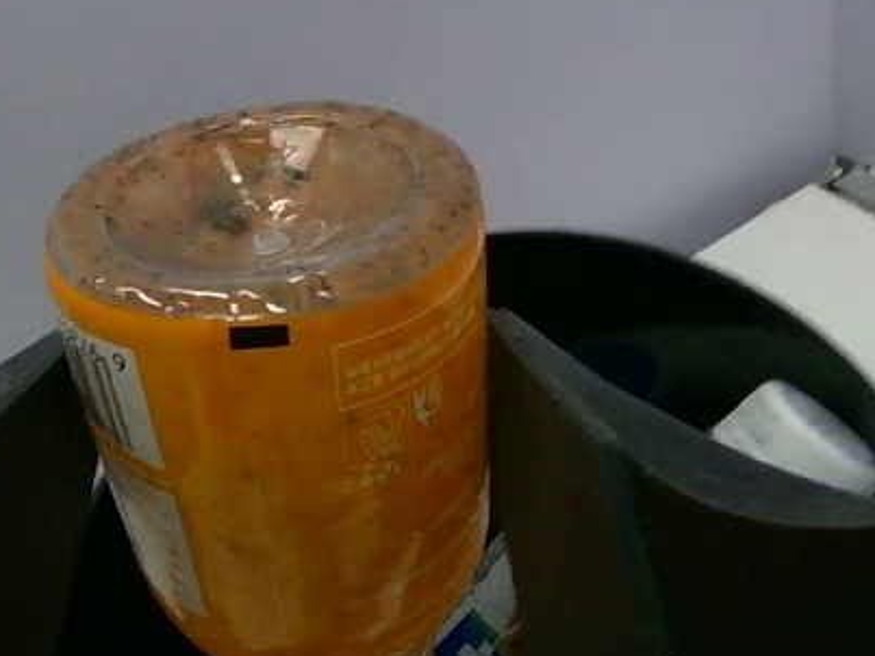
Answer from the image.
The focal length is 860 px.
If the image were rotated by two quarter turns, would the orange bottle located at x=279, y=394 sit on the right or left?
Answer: right
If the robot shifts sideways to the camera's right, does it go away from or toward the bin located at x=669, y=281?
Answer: toward
